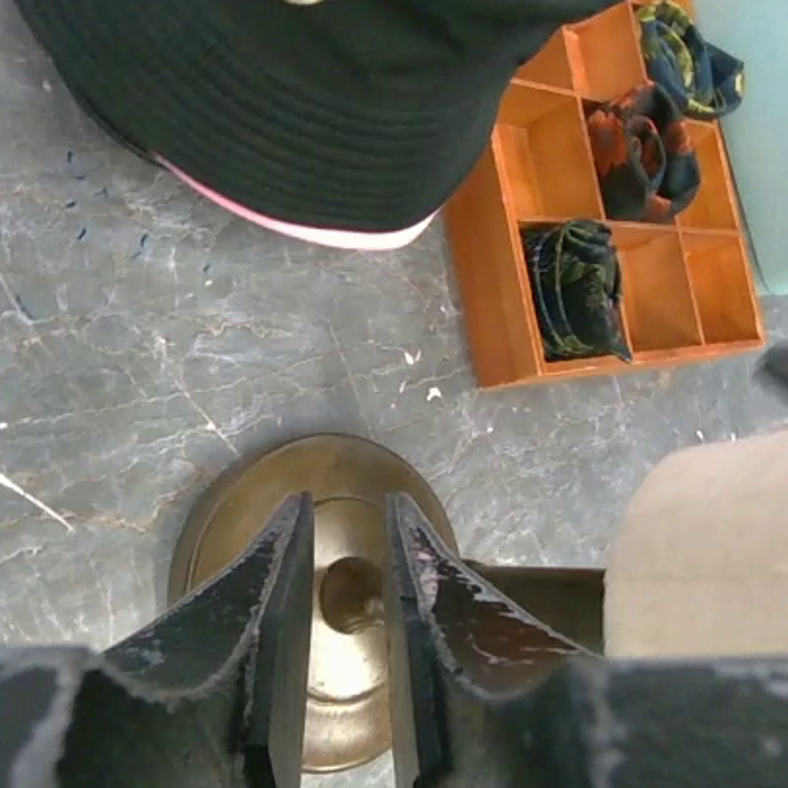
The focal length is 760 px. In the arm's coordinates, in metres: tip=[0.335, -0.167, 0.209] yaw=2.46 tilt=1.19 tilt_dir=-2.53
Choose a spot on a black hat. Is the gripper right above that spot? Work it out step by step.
Black hat: pixel (321, 82)
Going straight down, the gripper lands at: (77, 543)
Error right in the image ≈ 0.035 m
Error up in the image ≈ 0.148 m
Image right, in the arm's axes = (cos(yaw), sin(yaw)) = (cos(2.46), sin(2.46)) = (-0.777, 0.630)
Image up, in the arm's axes = (-sin(yaw), cos(yaw)) = (-0.630, -0.777)
Move = error right * image right + error up * image up = 0.035 * (-0.777, 0.630) + 0.148 * (-0.630, -0.777) = (-0.120, -0.093) m
Goal = tip + move = (0.335, -0.167) + (-0.120, -0.093) = (0.215, -0.260) m
Distance to move = sqrt((-0.120)^2 + (-0.093)^2) = 0.152 m
Lined up (within 0.02 m)? 0.152 >= 0.02, so no
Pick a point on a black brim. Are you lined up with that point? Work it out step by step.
Black brim: pixel (140, 24)
Going straight down, the gripper lands at: (77, 543)
Error right in the image ≈ -0.021 m, after correcting for the viewing angle (in raw pixels, the point is right of the landing spot)
Error up in the image ≈ 0.162 m
Image right, in the arm's axes = (cos(yaw), sin(yaw)) = (cos(2.46), sin(2.46)) = (-0.777, 0.630)
Image up, in the arm's axes = (-sin(yaw), cos(yaw)) = (-0.630, -0.777)
Move = error right * image right + error up * image up = -0.021 * (-0.777, 0.630) + 0.162 * (-0.630, -0.777) = (-0.086, -0.139) m
Goal = tip + move = (0.335, -0.167) + (-0.086, -0.139) = (0.249, -0.306) m
Distance to move = sqrt((-0.086)^2 + (-0.139)^2) = 0.163 m
Lined up (within 0.02 m)? 0.163 >= 0.02, so no
